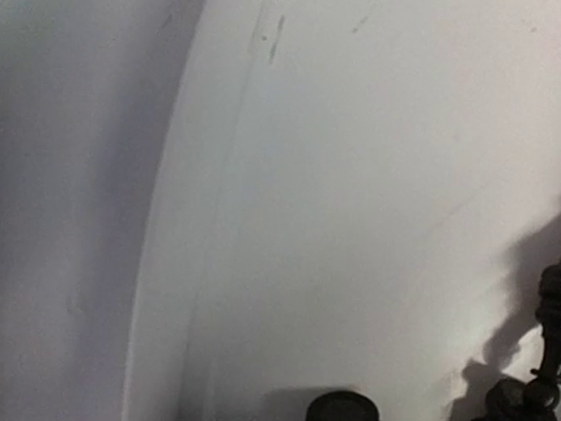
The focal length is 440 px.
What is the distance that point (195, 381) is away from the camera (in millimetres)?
96

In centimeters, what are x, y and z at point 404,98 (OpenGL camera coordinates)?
(2.6, 2.4, -8.9)

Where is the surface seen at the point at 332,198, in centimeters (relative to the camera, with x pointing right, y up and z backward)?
(1.1, 0.3, -9.2)

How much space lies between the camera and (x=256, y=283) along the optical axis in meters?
0.094

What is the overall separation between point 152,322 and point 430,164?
0.071 meters

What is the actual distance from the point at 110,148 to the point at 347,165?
0.054 m

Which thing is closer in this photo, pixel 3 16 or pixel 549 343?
pixel 549 343

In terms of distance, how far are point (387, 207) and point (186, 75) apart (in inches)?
2.09

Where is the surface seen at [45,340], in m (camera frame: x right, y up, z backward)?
(-0.062, -0.033, -0.101)

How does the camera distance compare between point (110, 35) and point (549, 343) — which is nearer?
point (549, 343)

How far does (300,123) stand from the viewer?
9.2 centimetres

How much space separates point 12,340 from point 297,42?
10.5 centimetres

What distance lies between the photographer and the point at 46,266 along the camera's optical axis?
0.328 ft

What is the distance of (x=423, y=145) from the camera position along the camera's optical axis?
0.293 feet

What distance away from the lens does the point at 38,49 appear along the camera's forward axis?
0.099 metres

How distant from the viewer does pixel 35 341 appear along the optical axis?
0.332ft

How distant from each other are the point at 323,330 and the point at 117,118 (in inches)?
2.64

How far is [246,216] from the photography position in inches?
3.70

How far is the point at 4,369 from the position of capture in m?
0.103

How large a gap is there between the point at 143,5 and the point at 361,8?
0.052 meters
